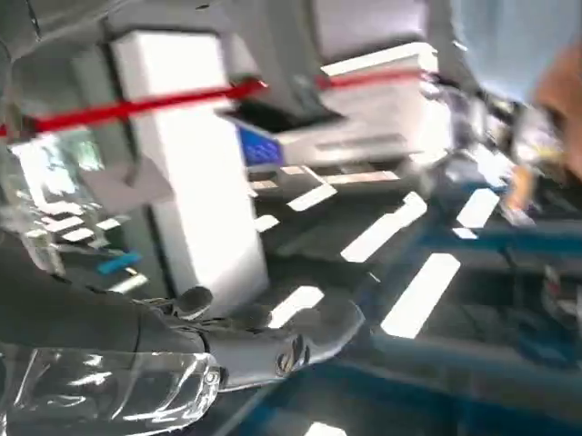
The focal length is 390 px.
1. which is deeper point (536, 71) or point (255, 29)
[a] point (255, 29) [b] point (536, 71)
[a] point (255, 29)
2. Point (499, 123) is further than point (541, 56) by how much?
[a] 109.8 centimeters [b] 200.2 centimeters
[a] 109.8 centimeters
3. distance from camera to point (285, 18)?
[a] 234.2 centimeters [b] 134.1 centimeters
[b] 134.1 centimeters
